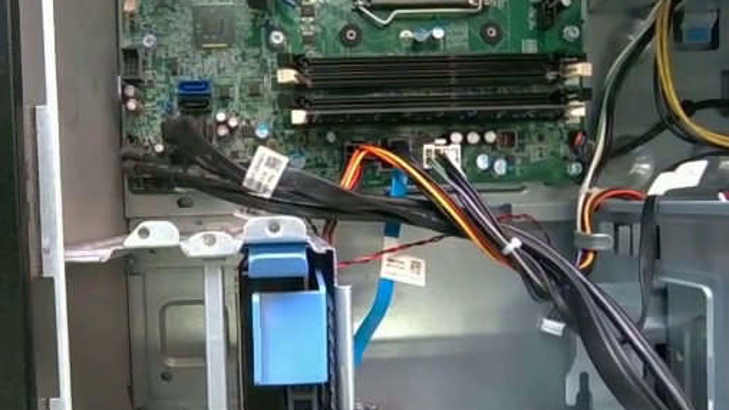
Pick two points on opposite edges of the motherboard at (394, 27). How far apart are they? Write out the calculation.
Real span ≈ 24.2 cm
Endpoints: (121, 27), (580, 27)
Span in the image = 580 - 121 = 459 px
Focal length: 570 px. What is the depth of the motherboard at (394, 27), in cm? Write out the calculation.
Depth = focal length * real span / span in the image = 570 * 24.2 / 459 = 30.1 cm
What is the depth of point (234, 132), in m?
0.295
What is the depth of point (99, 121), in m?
0.260
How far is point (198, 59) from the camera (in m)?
0.294
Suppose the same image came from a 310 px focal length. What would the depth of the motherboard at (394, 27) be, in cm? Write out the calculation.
Depth = focal length * real span / span in the image = 310 * 24.2 / 459 = 16.3 cm
